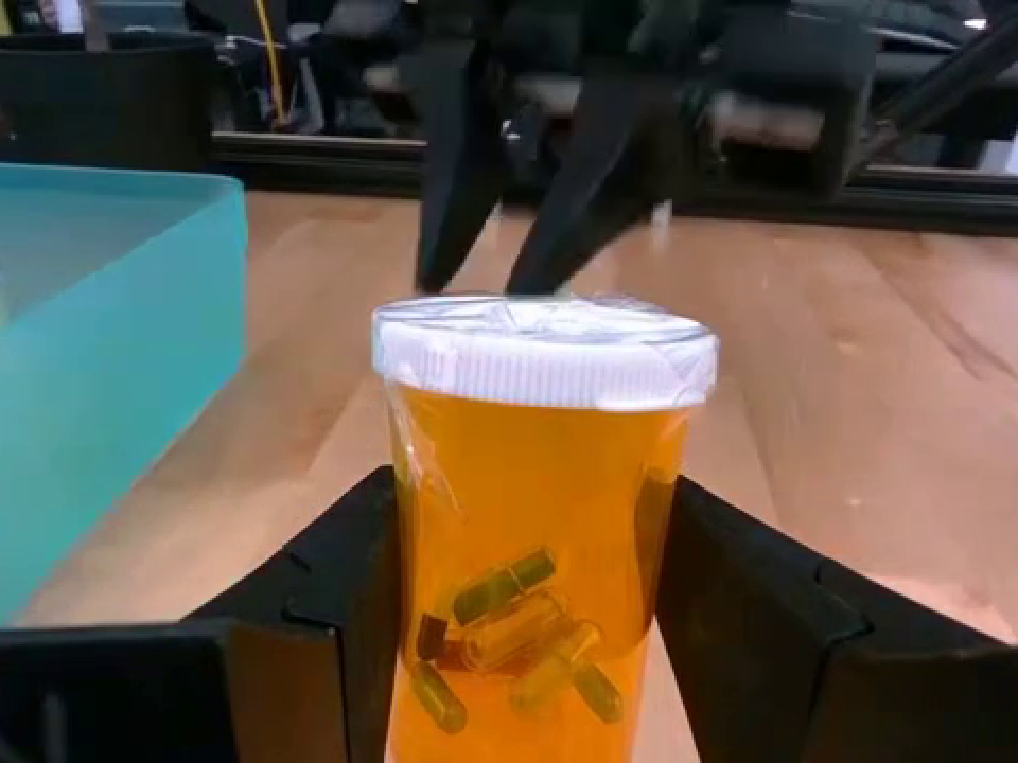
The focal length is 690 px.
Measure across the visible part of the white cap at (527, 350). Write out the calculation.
True size ≈ 4.2 cm
Edges: (375, 345), (716, 358)
Size in the image = √((716 - 375)² + (358 - 345)²) = 341 px
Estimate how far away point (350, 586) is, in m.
0.070
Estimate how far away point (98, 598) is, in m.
0.175
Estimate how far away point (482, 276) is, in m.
0.367
